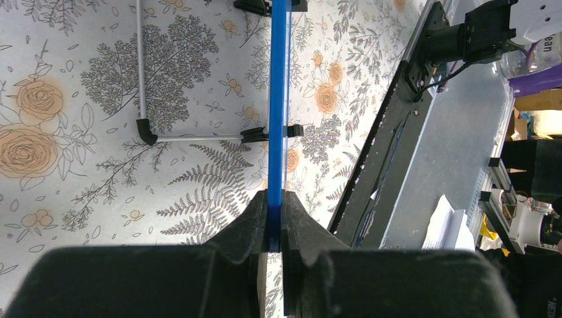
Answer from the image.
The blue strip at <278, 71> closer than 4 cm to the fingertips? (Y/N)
N
